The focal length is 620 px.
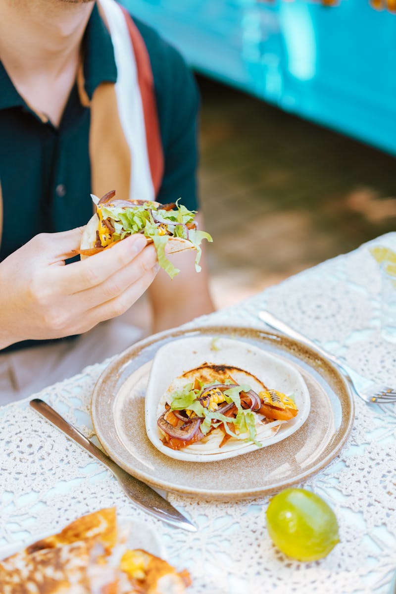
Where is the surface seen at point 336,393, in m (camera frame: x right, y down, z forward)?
(0.20, 0.14, 0.90)

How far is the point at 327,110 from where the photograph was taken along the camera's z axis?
3172 mm

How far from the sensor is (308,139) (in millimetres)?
4156

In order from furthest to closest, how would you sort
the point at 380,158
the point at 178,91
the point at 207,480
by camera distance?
the point at 380,158, the point at 178,91, the point at 207,480

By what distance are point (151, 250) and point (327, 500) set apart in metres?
0.40

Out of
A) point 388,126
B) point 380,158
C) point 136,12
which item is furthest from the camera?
point 136,12

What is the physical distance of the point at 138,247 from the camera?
2.69 feet

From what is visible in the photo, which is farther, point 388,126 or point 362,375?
point 388,126

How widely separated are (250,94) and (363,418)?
14.8 feet

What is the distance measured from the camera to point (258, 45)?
3.51m

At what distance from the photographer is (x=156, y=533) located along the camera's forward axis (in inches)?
26.4

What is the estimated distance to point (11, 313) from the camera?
90cm

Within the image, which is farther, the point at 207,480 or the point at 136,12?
the point at 136,12

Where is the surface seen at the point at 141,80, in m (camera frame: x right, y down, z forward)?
(-0.14, -0.53, 1.51)

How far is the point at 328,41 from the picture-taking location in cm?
302

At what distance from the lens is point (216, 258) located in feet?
9.84

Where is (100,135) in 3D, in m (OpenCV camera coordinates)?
(-0.23, -0.38, 1.45)

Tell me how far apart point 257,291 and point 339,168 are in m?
1.45

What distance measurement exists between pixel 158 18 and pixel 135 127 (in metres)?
3.22

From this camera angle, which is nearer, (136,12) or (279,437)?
(279,437)

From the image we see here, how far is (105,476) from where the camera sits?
2.65ft

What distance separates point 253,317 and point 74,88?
0.68m

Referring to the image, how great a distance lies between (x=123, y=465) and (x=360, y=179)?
10.3 feet
